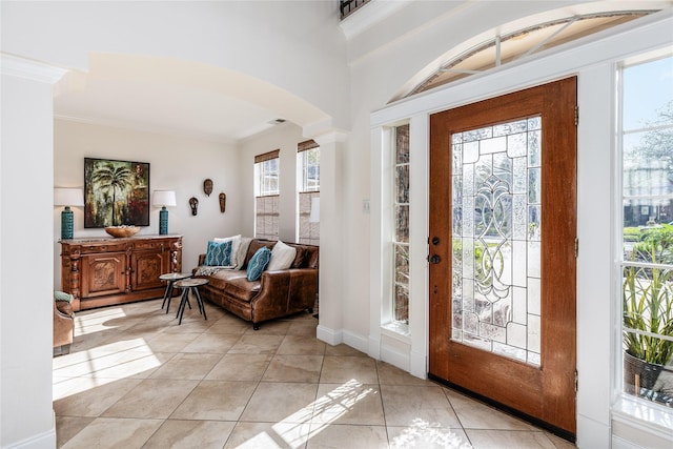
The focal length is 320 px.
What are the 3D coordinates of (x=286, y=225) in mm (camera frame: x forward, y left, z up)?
(5320, 830, -17)

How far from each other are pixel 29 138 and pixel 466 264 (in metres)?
2.74

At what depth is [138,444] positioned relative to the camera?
182 centimetres

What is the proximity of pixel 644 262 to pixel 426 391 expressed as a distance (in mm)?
1567

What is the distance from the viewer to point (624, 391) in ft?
5.67

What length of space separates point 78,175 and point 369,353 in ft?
16.6

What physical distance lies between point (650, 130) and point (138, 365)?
12.9 ft

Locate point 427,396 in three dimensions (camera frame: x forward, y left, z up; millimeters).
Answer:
(2303, -654, -1240)

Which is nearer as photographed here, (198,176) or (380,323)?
(380,323)

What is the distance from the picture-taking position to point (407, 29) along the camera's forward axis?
258 centimetres

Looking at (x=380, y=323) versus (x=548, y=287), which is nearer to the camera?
(x=548, y=287)

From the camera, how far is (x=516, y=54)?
2186 mm

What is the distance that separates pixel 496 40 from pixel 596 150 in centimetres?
104

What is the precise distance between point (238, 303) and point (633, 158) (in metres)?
3.80

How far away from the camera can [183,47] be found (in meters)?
2.17

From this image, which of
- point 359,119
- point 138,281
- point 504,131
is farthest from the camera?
point 138,281

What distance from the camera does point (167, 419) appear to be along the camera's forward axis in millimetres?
2047

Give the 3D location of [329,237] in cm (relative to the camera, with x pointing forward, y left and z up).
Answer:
(334, 7, -13)

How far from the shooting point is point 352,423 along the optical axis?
6.61 feet

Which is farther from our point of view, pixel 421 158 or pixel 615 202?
pixel 421 158

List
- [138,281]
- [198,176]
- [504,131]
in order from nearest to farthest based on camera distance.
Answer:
1. [504,131]
2. [138,281]
3. [198,176]

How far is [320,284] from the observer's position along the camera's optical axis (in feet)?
11.3

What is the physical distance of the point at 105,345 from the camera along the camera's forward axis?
3242mm
